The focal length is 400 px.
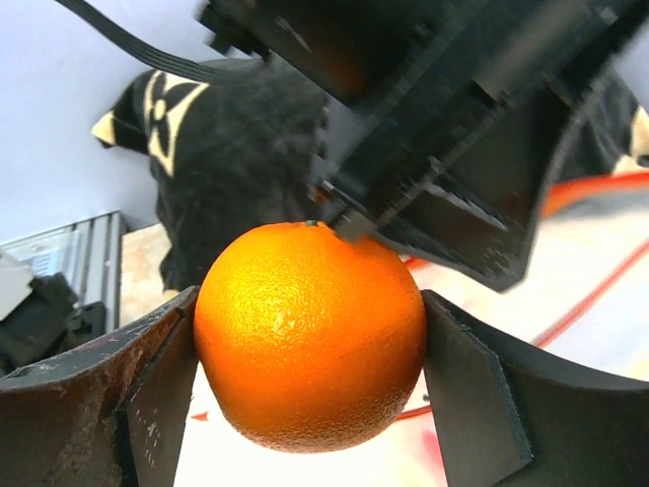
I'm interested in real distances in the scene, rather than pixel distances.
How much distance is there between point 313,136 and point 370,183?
1.182ft

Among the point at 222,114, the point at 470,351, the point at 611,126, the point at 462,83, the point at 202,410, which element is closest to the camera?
the point at 462,83

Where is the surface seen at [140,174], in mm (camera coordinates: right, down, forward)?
(-305, -120, 654)

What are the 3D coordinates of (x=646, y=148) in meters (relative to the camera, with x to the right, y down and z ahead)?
(0.430, -0.131, 0.524)

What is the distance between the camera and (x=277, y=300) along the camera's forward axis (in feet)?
0.340

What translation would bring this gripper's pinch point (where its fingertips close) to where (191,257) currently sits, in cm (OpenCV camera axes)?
(-14.4, -0.9, 29.2)

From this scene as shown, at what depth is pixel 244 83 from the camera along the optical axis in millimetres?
466

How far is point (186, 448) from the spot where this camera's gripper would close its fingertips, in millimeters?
316

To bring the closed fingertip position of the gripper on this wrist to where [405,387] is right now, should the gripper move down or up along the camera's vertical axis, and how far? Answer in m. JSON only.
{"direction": "down", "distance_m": 0.021}

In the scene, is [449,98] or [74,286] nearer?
[449,98]

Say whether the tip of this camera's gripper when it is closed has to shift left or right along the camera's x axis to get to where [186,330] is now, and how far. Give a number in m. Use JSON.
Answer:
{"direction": "left", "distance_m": 0.040}

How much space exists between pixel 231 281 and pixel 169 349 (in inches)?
1.02

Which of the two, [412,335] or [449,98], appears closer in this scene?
[449,98]

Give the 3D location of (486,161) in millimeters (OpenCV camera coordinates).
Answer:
(49, -26, 119)

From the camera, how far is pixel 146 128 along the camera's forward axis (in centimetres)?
50.7

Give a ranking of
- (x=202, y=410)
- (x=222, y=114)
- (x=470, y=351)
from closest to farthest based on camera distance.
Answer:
1. (x=470, y=351)
2. (x=202, y=410)
3. (x=222, y=114)

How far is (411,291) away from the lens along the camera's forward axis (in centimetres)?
12.0

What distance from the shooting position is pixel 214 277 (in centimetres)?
11.7

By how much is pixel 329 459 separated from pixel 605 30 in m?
0.365

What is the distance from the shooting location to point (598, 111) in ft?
1.621

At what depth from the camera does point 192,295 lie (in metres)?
0.137

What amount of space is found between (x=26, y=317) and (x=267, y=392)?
351mm

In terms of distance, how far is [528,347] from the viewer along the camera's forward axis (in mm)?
94

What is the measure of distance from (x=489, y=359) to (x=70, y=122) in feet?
2.157

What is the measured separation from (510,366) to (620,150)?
22.79 inches

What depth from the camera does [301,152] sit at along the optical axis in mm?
438

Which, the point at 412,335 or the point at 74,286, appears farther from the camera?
the point at 74,286
